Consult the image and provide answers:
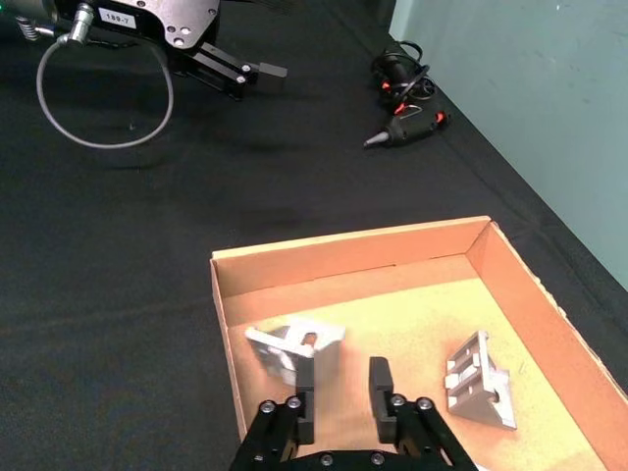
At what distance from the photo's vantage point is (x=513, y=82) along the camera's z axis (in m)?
0.711

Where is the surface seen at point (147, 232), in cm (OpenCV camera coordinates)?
(-11.3, -0.3, 26.3)

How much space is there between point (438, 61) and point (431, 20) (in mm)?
100

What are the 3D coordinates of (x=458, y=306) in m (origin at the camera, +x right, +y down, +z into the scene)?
(0.104, 0.050, 0.276)

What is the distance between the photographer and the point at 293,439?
129mm

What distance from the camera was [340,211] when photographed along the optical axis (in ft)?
1.033

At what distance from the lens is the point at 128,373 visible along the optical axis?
20.4 centimetres

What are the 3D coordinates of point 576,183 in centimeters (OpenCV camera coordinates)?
(42.8, -8.5, 62.2)

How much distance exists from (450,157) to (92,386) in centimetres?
36.0

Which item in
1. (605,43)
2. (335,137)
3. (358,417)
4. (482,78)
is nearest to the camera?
(358,417)

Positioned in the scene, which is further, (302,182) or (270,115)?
(270,115)

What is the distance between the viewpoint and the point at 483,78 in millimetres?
777

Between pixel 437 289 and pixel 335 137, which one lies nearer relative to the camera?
pixel 437 289

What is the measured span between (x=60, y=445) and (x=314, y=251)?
6.33 inches

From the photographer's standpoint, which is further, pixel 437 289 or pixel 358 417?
pixel 437 289

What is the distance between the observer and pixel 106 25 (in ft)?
0.795

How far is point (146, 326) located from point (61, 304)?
50mm

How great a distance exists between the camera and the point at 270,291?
0.827ft

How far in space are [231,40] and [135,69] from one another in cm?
13.3

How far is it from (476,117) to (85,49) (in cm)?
71.2

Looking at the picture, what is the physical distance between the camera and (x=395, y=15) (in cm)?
94.5

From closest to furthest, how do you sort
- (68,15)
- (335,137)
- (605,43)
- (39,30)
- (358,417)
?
(358,417)
(68,15)
(39,30)
(335,137)
(605,43)

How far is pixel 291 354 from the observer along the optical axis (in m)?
0.190
